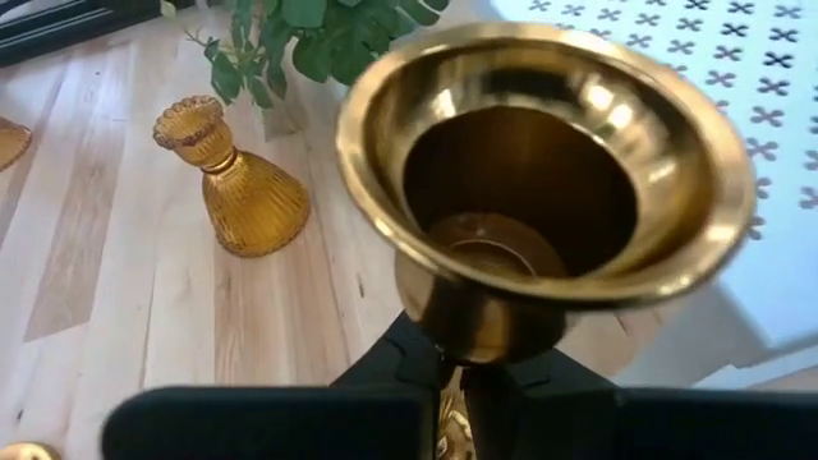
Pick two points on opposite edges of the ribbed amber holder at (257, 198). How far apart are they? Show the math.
Actual span ≈ 10.2 cm
Edge pixels: (162, 115), (288, 242)
Apparent span = √((288 − 162)² + (242 − 115)²) = 179 px
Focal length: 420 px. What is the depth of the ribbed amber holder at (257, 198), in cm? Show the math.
Depth = focal length × actual span / apparent span = 420 × 10.2 / 179 = 23.9 cm
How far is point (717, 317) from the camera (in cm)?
8.3
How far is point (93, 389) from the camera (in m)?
0.244
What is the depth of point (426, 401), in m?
0.038
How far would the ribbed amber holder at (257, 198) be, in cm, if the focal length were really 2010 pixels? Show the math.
Depth = focal length × actual span / apparent span = 2010 × 10.2 / 179 = 114.5 cm
